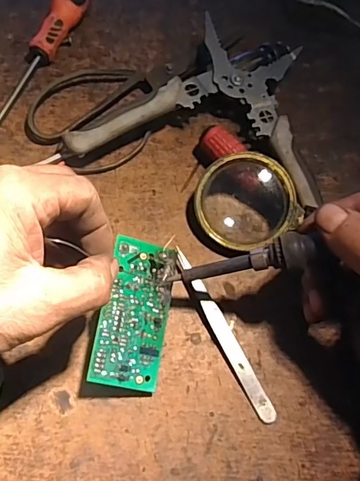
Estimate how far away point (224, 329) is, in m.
0.29
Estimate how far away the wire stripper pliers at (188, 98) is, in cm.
36.7
